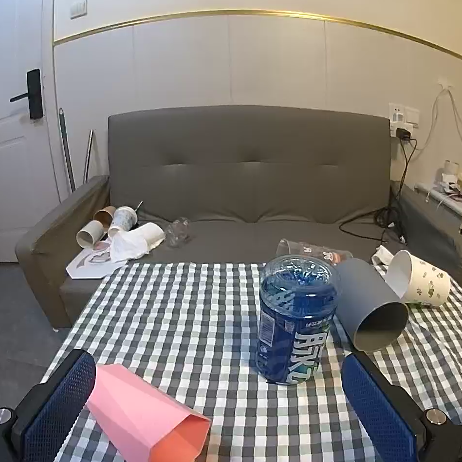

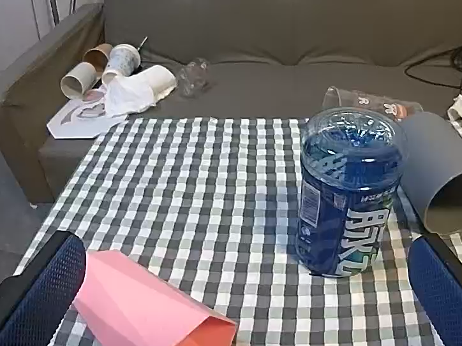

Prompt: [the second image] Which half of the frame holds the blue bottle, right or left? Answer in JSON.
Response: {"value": "right"}

